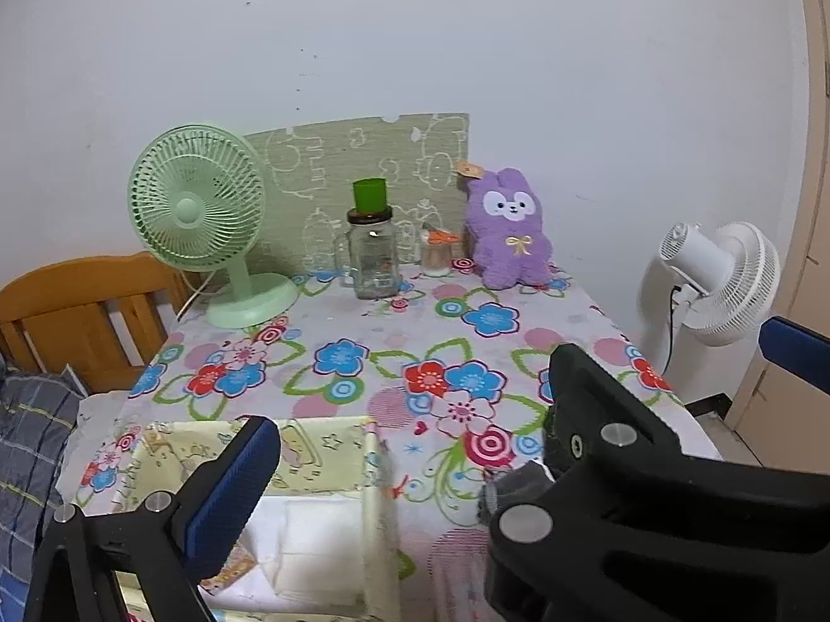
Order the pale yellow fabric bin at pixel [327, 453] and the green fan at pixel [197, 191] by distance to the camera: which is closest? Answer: the pale yellow fabric bin
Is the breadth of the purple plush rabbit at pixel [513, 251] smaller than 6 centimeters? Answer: no
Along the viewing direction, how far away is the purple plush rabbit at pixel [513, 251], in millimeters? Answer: ~615 millimeters
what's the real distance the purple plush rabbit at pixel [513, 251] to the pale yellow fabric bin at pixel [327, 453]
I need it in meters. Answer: ~0.451 meters
